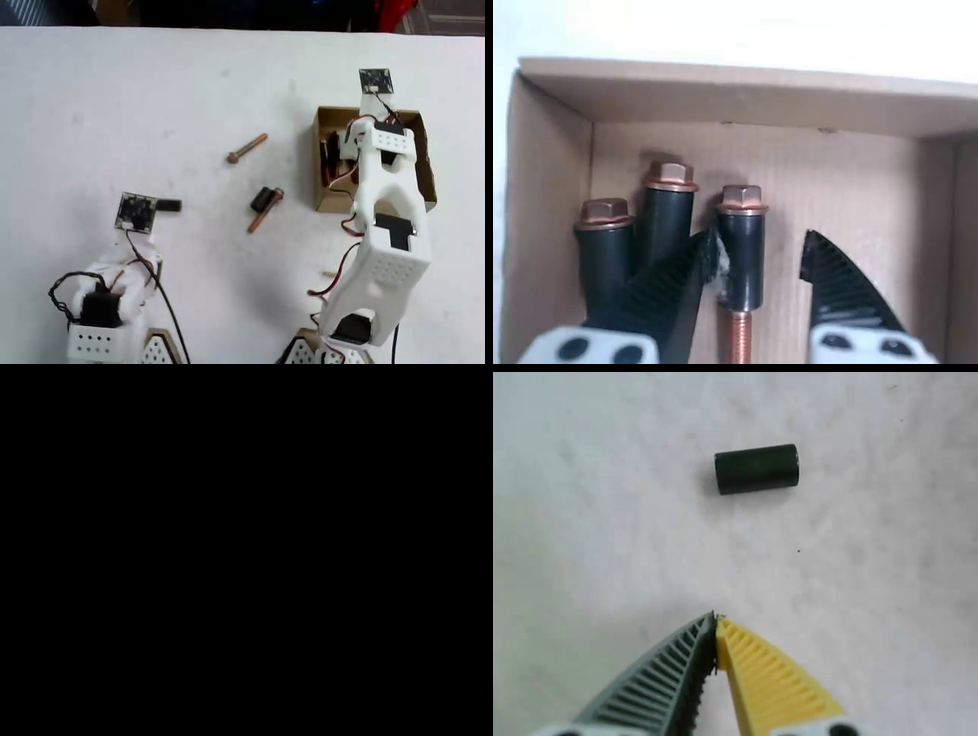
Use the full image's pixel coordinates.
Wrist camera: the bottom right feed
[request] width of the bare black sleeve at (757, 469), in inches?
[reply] 0.7 in.
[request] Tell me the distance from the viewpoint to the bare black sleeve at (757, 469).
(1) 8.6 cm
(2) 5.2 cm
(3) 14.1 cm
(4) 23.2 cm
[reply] 3
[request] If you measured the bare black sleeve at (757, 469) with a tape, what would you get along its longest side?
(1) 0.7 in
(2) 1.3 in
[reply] 2
